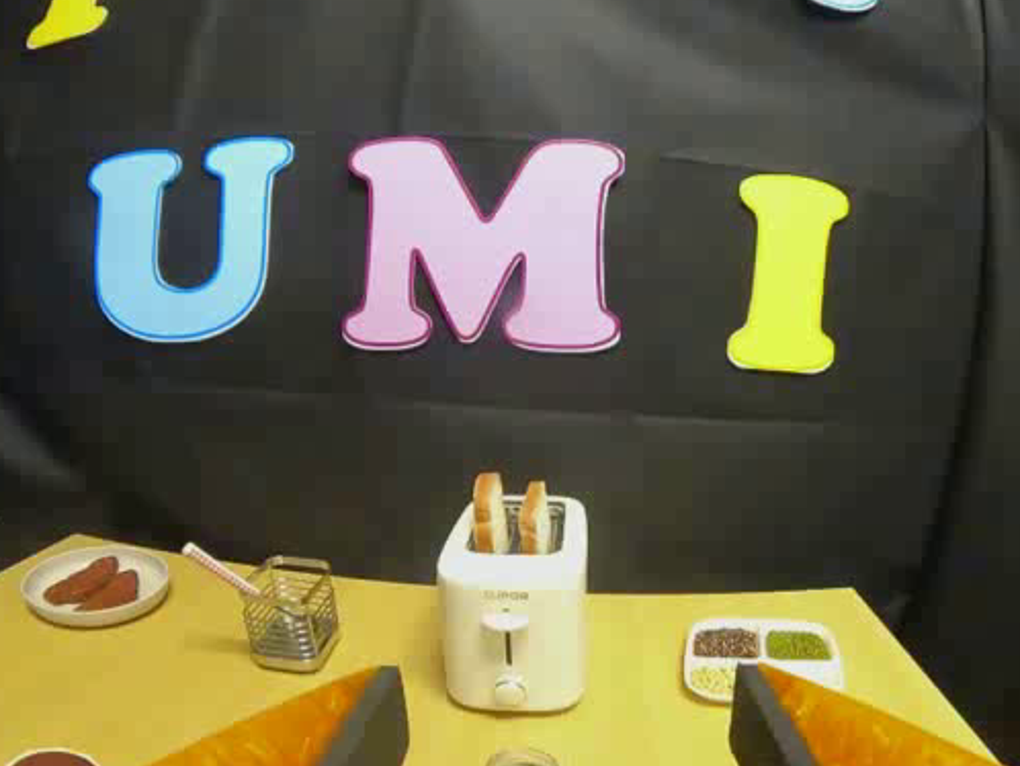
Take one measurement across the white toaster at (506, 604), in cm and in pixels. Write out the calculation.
Actual span ≈ 11.2 cm
Opposite edges: (441, 604), (582, 604)
Apparent span = 582 - 441 = 141 px
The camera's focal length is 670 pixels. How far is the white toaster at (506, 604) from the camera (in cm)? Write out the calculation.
Depth = focal length · actual span / apparent span = 670 · 11.2 / 141 = 53.2 cm
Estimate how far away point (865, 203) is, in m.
0.85
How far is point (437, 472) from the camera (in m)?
0.84
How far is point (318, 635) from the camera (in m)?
0.58
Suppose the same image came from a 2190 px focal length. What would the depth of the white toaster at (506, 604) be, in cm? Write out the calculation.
Depth = focal length · actual span / apparent span = 2190 · 11.2 / 141 = 174.0 cm
